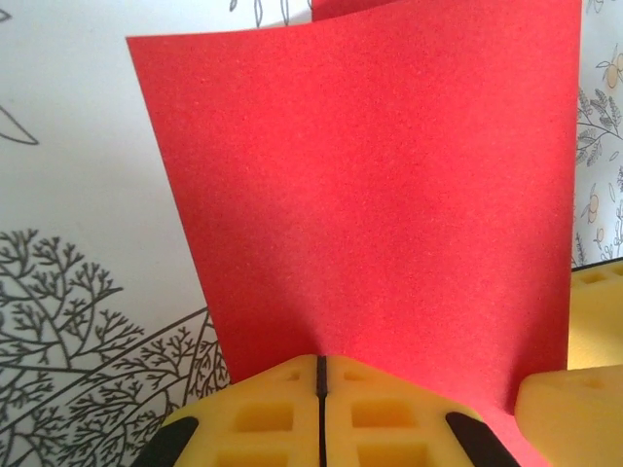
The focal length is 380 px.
fingertip advance needed to reach the sheet @ (x=370, y=175) - 0.018 metres.
Image up/down needed from the gripper axis for the sheet @ (x=370, y=175) - Up.
the sheet @ (x=370, y=175) lateral side relative to the gripper - Right.
